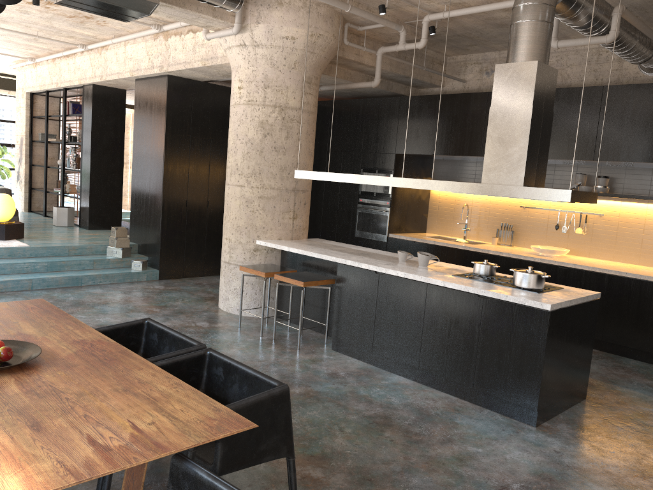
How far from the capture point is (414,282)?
499 cm

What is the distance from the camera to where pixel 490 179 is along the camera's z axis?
4.77m

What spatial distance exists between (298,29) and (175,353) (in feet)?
14.3

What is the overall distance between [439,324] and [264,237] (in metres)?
2.65

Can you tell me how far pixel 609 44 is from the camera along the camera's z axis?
5.82m

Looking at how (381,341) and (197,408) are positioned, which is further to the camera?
(381,341)

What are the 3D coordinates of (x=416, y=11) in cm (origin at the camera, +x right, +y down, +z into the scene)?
(108, -281, 681)

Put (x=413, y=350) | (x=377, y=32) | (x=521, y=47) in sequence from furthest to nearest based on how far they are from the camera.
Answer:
(x=377, y=32)
(x=413, y=350)
(x=521, y=47)

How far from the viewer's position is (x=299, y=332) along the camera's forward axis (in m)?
5.66

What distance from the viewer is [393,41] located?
781 centimetres

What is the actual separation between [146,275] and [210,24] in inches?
150

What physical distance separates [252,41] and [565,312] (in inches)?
172

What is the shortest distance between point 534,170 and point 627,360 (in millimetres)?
2964

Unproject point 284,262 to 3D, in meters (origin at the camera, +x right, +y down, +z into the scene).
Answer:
(-0.50, 0.21, 6.75)

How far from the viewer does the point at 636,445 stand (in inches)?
161

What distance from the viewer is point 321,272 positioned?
20.7 ft

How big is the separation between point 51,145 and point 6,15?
4.87 meters

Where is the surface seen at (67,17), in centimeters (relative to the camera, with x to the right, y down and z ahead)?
(-361, -318, 790)

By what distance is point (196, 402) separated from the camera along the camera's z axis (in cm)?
239

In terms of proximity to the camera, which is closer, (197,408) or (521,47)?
(197,408)

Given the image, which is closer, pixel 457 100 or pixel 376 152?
pixel 457 100

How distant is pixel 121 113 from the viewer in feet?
33.7

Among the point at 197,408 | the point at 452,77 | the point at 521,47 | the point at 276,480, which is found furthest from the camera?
the point at 452,77
